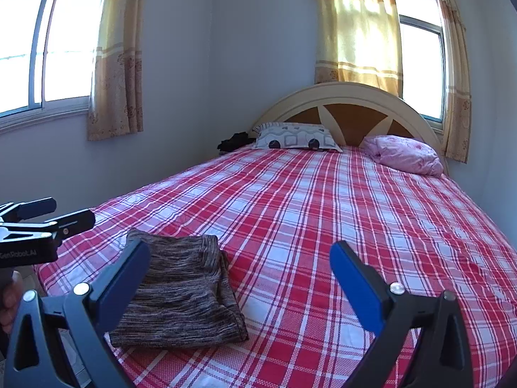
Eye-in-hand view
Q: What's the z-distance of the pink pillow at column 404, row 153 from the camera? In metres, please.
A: It's roughly 1.098 metres from the lens.
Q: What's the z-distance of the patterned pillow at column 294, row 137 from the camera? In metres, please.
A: It's roughly 1.417 metres from the lens.
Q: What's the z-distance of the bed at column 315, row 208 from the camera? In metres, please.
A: It's roughly 0.646 metres from the lens.
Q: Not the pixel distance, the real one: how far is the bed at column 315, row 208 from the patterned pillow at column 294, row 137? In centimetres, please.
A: Roughly 86.7 centimetres.
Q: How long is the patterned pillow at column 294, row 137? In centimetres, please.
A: Probably 53.2 centimetres.
